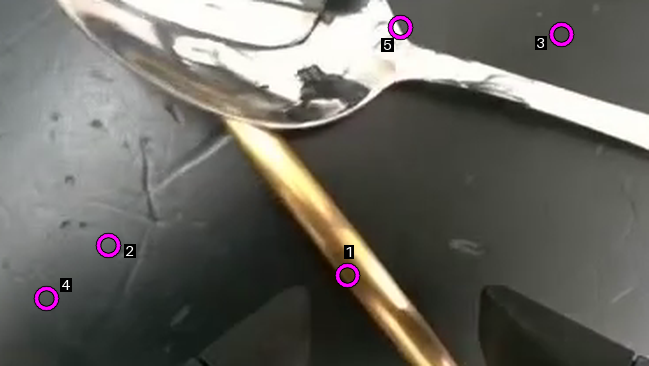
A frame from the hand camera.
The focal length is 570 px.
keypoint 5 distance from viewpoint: 0.113 m
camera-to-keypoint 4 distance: 0.104 m
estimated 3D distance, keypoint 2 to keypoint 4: 0.014 m
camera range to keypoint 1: 0.106 m
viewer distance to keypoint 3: 0.118 m
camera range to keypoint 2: 0.105 m
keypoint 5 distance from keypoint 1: 0.049 m
